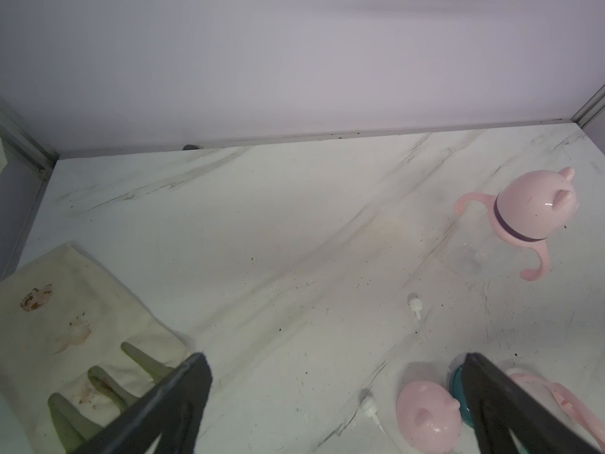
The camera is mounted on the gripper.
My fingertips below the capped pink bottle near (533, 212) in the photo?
Yes.
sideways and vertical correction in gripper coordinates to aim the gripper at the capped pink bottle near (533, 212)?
You'd move 20.6 cm right and 2.5 cm down.
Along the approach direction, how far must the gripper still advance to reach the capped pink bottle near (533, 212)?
Looks like 18.5 cm.
